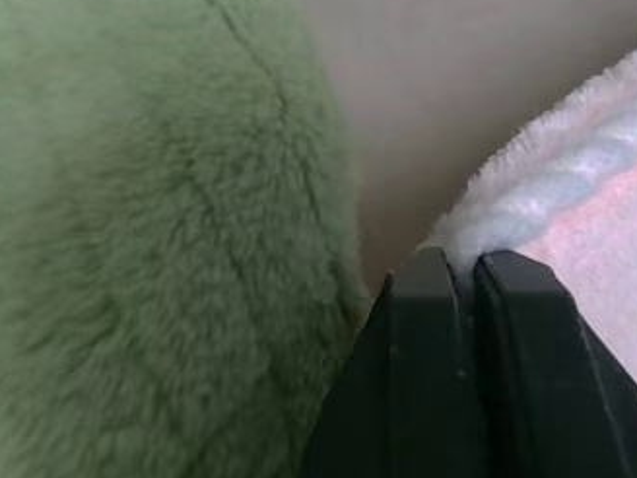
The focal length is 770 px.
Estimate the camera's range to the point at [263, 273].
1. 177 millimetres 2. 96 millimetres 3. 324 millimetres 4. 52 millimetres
2.
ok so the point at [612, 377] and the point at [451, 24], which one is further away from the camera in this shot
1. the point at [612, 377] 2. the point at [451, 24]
2.
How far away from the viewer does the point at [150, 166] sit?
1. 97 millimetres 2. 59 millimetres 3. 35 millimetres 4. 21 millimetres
1.
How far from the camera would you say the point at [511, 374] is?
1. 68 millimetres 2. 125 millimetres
1.
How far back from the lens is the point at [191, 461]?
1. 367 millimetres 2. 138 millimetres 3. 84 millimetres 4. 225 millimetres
3.
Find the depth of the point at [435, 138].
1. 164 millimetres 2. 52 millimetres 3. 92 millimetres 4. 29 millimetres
1.
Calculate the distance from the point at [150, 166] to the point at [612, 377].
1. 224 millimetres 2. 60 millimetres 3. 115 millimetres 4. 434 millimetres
2.
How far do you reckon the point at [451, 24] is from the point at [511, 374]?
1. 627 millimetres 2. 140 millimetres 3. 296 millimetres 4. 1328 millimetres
2.
